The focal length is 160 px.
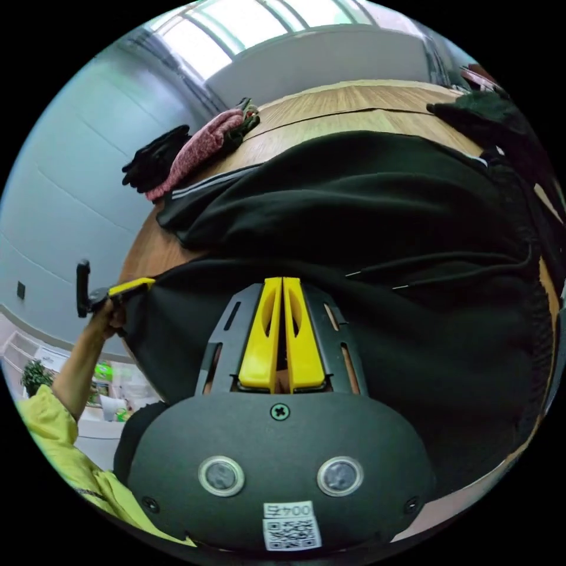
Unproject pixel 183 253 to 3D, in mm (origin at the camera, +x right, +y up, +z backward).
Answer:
(-300, 103, -428)

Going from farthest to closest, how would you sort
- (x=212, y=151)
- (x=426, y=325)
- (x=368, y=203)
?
(x=212, y=151) → (x=368, y=203) → (x=426, y=325)

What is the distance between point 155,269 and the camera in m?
0.510

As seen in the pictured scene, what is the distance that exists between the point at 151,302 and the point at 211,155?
2.327 feet

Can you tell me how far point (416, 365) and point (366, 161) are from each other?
1.028 ft

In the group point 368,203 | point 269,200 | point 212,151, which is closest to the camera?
point 368,203

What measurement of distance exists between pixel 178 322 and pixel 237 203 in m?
0.254

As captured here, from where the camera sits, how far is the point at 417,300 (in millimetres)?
139

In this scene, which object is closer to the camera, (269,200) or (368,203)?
(368,203)

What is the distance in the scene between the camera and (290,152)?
0.838ft

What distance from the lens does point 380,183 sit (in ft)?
0.596

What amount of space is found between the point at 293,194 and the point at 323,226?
7.6 centimetres

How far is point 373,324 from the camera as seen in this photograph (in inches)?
5.95

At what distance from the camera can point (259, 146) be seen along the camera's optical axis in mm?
492

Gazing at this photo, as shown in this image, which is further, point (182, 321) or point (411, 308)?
point (182, 321)

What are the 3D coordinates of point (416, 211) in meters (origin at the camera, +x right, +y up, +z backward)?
(0.159, 0.093, -0.148)

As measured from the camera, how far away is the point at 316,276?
0.627 ft

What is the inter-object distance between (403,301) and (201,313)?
295 millimetres

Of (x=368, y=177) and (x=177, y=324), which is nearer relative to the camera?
(x=368, y=177)

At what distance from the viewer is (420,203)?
146mm

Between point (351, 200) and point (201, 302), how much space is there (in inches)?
11.31

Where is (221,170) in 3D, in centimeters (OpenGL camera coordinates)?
(-26.1, 49.0, -55.0)

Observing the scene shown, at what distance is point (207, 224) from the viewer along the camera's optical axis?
302mm
